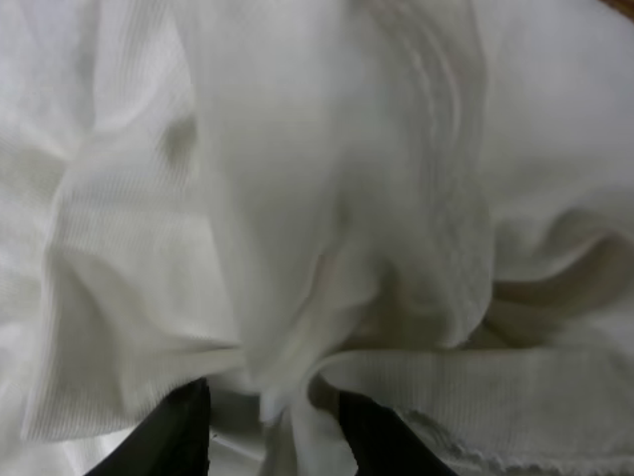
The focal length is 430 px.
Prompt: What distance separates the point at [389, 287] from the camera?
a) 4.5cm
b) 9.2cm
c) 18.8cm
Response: b) 9.2cm

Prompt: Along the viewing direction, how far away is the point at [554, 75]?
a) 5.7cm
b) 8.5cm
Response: b) 8.5cm

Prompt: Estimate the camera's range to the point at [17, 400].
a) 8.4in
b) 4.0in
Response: b) 4.0in

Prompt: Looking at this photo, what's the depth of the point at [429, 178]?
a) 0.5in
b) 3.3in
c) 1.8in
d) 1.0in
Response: b) 3.3in

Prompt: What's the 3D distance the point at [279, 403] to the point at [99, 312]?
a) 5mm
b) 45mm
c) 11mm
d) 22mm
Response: b) 45mm

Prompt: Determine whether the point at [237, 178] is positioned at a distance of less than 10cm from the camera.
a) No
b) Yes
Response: b) Yes

